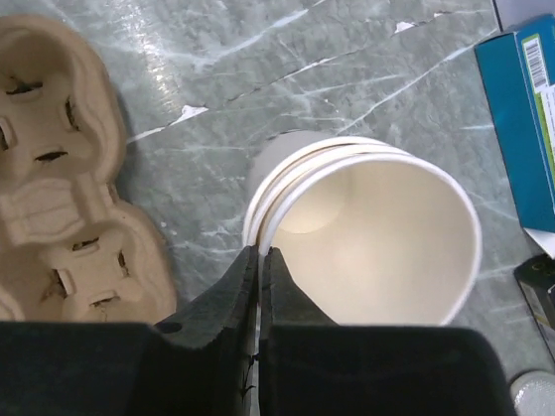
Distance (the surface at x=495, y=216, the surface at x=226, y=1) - 31.8 cm
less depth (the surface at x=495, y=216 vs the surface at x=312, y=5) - the surface at x=312, y=5
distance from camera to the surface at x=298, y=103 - 32.3 cm
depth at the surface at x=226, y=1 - 29.8 cm
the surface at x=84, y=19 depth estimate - 27.8 cm
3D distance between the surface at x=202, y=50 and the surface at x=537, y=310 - 40.6 cm
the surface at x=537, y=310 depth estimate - 39.5 cm
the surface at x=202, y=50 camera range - 30.0 cm
